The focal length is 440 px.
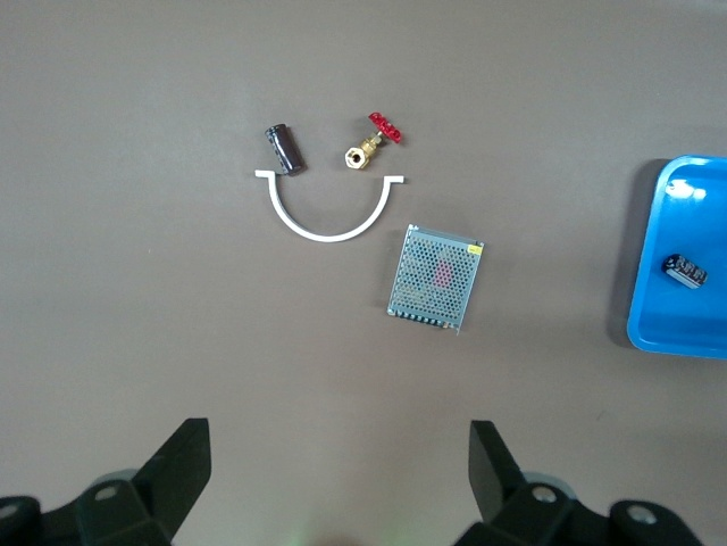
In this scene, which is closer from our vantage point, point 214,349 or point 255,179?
point 255,179

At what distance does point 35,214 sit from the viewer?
0.626 m

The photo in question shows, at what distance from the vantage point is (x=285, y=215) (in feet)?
1.966

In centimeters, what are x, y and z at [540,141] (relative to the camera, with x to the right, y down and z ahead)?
(23.3, -18.3, 58.9)

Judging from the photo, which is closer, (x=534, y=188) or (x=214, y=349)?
(x=534, y=188)

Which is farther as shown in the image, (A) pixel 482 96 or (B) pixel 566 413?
(B) pixel 566 413

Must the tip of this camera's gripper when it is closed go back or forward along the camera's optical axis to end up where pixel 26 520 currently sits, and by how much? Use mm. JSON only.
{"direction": "back", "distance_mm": 66}

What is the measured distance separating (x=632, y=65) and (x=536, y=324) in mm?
365

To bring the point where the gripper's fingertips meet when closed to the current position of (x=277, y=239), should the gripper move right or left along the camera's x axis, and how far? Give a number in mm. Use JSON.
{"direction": "left", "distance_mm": 116}

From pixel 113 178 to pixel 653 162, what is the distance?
74.5 cm

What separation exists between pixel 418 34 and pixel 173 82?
33.4 centimetres

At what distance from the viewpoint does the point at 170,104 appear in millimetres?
595

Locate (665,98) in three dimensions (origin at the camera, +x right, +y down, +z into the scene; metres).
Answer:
(0.393, -0.236, 0.575)

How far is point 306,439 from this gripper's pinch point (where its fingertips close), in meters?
0.550

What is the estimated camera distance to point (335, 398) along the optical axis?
66.2 centimetres

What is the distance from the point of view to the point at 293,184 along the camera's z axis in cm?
60.9

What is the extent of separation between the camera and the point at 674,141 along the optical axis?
0.584m

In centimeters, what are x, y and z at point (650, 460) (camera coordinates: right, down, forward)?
(43.2, 27.8, 66.5)

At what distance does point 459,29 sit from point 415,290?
34.6cm

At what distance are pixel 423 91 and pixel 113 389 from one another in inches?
24.85

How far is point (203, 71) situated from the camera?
586 millimetres

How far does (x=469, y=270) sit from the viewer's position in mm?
584

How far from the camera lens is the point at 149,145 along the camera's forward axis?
0.605 m

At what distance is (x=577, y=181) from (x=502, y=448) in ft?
1.834

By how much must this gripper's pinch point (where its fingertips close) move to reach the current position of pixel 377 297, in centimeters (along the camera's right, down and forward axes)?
(2.5, -3.4, 46.9)
